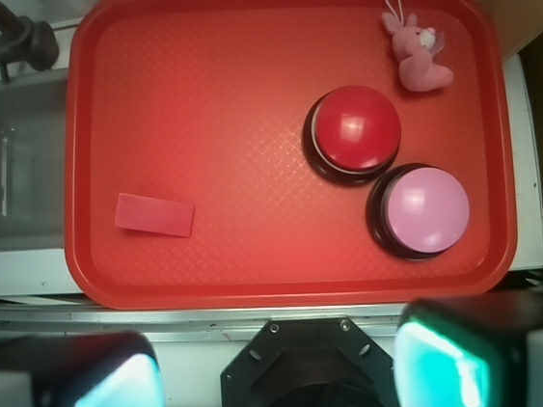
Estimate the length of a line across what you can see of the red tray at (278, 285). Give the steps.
Actual size ≈ 41.1 cm
Edges: (66, 154), (511, 154)
Size in pixels = 511 - 66 = 445 px
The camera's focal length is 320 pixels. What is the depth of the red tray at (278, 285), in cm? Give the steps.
Depth = focal length * actual size / size in pixels = 320 * 41.1 / 445 = 29.6 cm
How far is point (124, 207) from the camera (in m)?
0.274
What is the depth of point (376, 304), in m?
0.280
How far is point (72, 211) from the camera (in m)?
0.277
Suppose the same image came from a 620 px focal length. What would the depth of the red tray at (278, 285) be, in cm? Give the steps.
Depth = focal length * actual size / size in pixels = 620 * 41.1 / 445 = 57.3 cm
